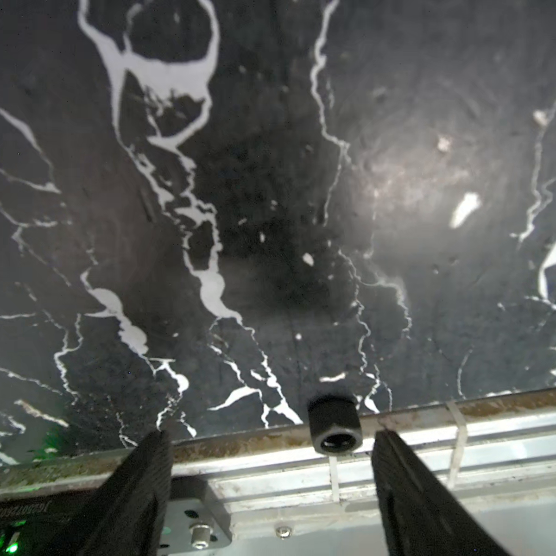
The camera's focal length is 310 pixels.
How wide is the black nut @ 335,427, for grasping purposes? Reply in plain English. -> The real-world width of the black nut @ 335,427 is close to 0.020 metres.
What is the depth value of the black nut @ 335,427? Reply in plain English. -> The range from the camera to the black nut @ 335,427 is 0.121 metres.
